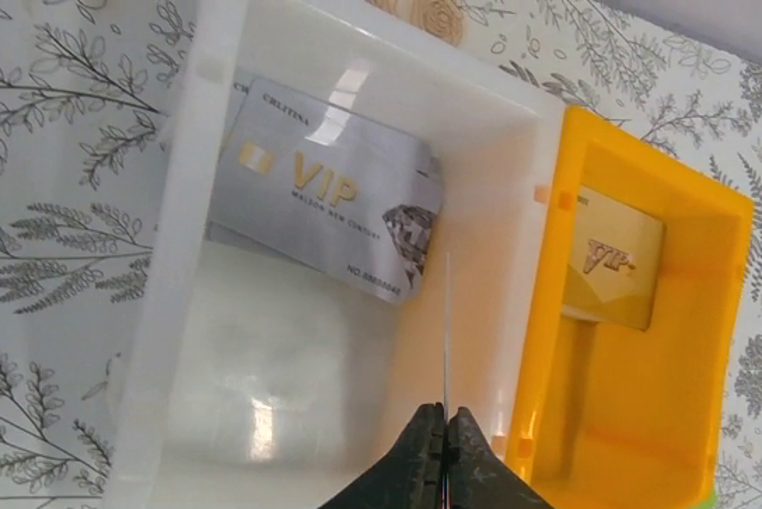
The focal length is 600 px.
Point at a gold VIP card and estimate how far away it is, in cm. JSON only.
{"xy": [617, 232], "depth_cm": 27.9}
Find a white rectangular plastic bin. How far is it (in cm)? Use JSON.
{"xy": [286, 370], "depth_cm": 24.4}
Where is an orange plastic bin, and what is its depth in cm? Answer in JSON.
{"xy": [617, 417], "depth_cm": 31.1}
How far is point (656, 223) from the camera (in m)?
0.293
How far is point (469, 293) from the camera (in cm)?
22.8
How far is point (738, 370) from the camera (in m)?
0.409
